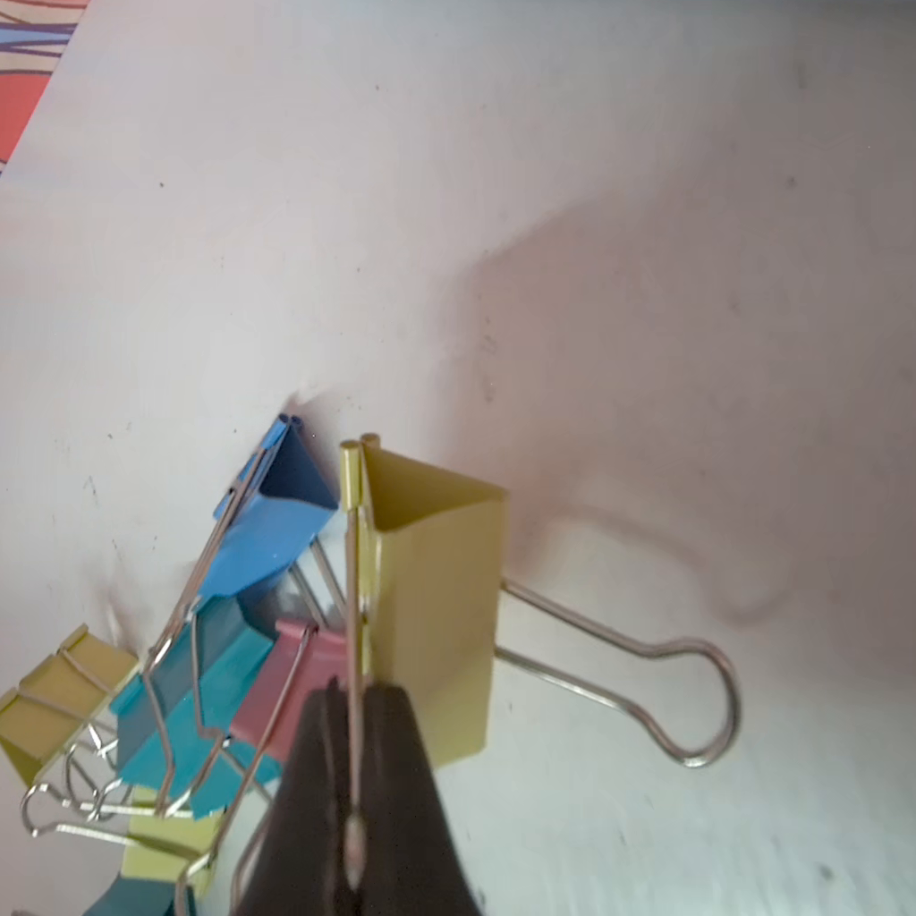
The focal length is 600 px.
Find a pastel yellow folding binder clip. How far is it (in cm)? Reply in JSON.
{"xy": [60, 697], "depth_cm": 24.3}
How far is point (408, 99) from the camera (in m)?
0.153
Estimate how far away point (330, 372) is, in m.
0.175
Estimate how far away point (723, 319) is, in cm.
10.5
